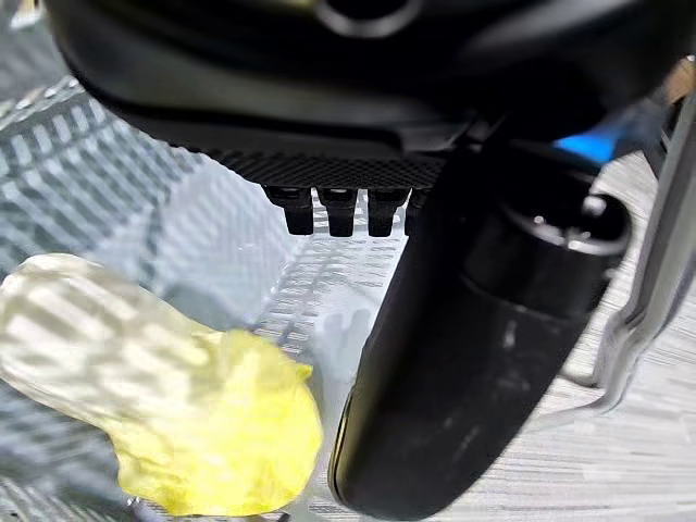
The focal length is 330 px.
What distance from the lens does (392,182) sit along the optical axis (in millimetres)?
80

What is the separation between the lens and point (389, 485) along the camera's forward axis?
6.6cm

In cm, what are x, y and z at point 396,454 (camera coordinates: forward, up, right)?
(6.1, -3.3, 0.6)

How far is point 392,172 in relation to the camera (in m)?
0.073

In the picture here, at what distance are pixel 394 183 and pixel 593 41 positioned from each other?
0.145 feet

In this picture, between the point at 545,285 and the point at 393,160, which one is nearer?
the point at 545,285

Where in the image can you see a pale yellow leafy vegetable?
[163, 402]

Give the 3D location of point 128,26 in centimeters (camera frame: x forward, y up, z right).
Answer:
(4.3, 3.3, -3.1)

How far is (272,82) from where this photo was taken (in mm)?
50

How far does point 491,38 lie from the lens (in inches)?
1.75

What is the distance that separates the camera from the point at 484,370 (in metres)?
0.048

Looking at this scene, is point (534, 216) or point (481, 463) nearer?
point (534, 216)

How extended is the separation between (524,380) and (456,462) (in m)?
0.024

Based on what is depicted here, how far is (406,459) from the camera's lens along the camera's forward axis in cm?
6.1

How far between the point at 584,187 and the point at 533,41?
21 mm

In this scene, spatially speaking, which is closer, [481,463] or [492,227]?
[492,227]

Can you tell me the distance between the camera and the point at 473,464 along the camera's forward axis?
62 millimetres

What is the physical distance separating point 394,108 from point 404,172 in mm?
21
